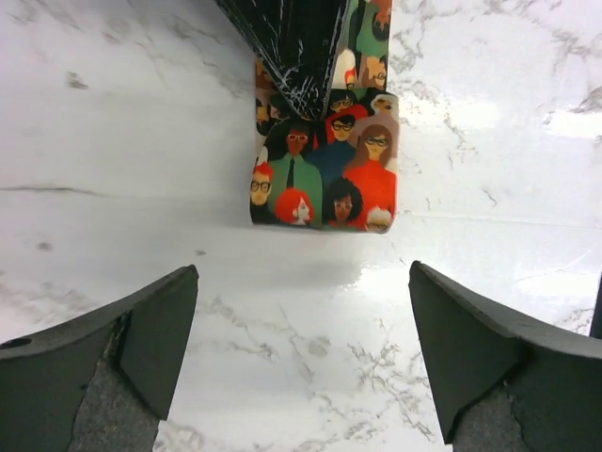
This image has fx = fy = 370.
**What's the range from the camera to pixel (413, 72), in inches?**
Roughly 7.6 inches.

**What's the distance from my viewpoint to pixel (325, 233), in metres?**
Roughly 0.202 metres.

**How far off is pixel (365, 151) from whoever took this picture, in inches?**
Roughly 6.0 inches.

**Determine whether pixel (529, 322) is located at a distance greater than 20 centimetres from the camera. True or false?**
False.

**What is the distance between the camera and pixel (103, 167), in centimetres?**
Roughly 18.7 centimetres.

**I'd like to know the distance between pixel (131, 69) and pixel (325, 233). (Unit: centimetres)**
Roughly 12.8 centimetres.

